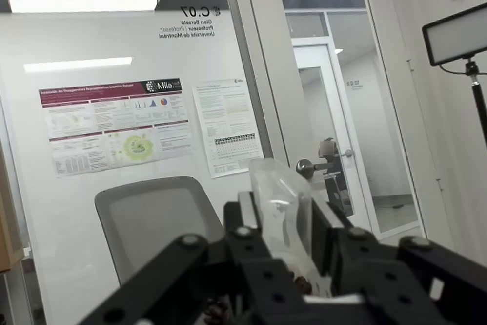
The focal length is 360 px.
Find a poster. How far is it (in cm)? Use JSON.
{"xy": [118, 126], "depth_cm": 209.3}
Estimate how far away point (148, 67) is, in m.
2.103
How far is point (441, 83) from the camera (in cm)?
173.8
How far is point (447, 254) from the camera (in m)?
0.117
